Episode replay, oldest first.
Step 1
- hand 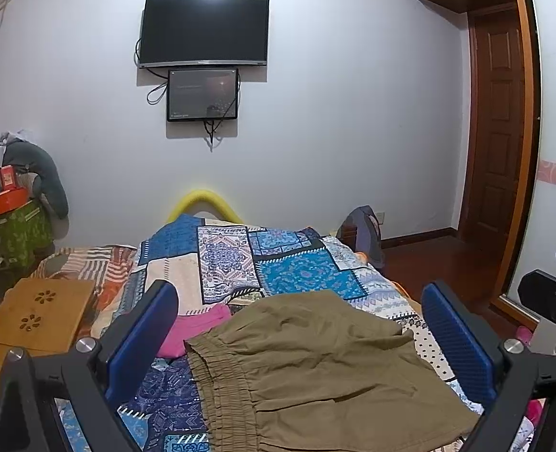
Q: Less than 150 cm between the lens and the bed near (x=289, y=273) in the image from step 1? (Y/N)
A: Y
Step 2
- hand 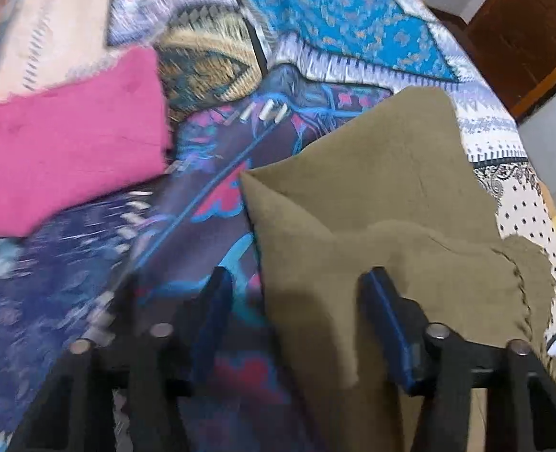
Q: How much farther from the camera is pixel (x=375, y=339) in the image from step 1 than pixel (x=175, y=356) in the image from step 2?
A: 42.1 cm
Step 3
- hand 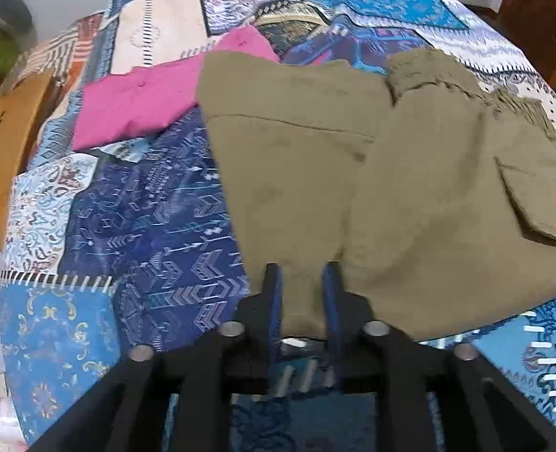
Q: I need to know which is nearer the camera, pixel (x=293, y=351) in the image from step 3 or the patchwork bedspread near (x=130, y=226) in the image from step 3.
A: pixel (x=293, y=351) in the image from step 3
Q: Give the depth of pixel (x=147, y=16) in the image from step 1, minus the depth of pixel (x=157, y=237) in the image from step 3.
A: 105.8 cm
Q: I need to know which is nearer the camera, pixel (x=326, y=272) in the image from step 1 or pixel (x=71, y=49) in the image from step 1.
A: pixel (x=326, y=272) in the image from step 1
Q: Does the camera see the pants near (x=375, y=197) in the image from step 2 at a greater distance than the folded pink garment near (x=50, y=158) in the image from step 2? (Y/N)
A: N
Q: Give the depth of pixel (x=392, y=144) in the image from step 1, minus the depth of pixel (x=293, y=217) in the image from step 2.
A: 182.1 cm
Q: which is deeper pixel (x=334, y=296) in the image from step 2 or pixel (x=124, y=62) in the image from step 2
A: pixel (x=124, y=62) in the image from step 2
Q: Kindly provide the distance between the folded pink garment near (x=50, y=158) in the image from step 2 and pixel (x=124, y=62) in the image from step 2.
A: approx. 11.4 cm
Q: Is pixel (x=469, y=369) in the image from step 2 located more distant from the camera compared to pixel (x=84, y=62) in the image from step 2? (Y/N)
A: N
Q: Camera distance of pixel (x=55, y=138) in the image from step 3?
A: approx. 27.7 cm
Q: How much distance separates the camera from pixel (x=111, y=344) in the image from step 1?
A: approx. 7.8 cm
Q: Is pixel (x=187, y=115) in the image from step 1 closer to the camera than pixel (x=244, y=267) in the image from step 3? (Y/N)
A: N
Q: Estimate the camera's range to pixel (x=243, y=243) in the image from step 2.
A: approx. 14.1 cm
